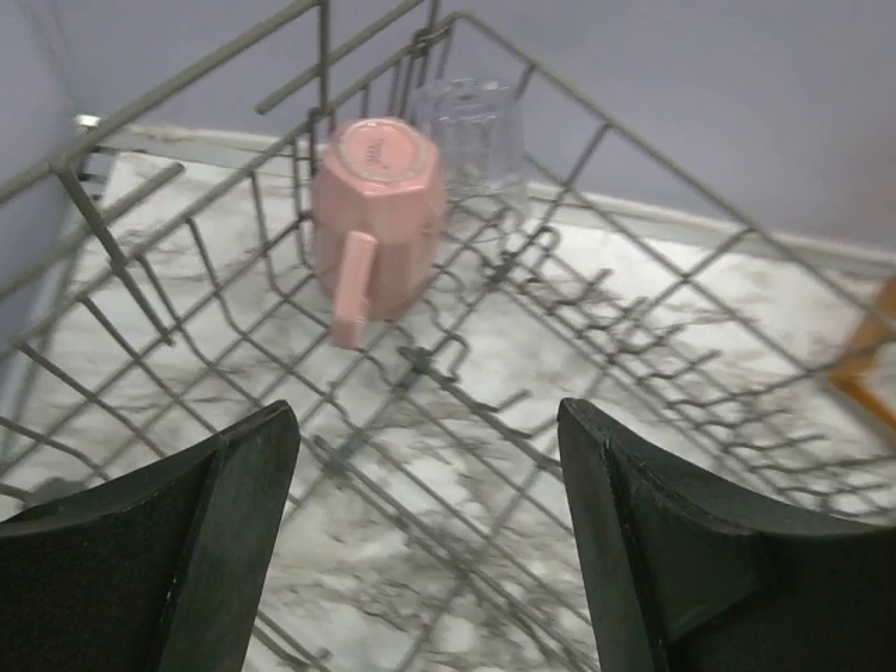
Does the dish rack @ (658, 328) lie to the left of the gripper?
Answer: nope
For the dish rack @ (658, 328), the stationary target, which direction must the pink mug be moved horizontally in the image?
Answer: right
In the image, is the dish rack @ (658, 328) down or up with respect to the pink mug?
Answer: down
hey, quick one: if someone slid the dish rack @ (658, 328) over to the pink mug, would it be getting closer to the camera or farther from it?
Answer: closer
